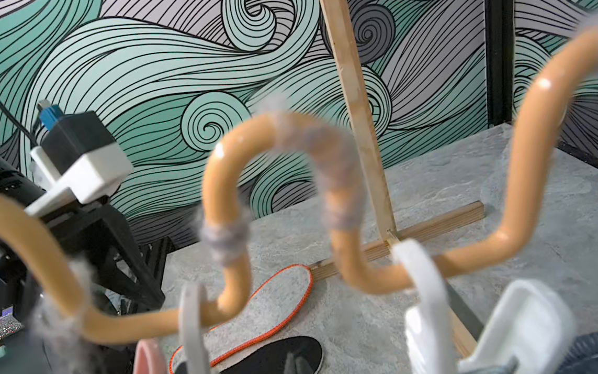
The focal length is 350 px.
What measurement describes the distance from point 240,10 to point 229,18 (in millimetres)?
21

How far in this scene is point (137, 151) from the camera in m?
0.670

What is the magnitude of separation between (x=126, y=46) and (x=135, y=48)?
0.051ft

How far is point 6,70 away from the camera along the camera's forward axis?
55.7 centimetres

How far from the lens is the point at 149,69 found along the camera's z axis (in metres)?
0.614

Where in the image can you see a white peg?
[484, 356]

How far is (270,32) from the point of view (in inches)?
25.07

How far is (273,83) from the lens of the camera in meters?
0.676

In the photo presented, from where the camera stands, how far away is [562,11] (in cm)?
60.6

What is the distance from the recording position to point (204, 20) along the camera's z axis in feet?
1.983

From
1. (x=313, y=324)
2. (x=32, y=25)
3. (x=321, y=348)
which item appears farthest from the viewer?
(x=32, y=25)

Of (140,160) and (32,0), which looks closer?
(32,0)

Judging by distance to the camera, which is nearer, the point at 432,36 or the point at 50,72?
the point at 50,72

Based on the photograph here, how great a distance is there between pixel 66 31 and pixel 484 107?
80.0 cm

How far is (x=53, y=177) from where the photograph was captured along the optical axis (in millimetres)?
208

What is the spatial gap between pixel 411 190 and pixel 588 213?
22.8 cm

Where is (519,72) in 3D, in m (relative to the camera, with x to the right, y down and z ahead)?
(0.376, -0.186, 0.712)

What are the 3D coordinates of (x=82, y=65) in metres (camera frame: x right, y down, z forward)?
(-0.389, -0.206, 0.584)
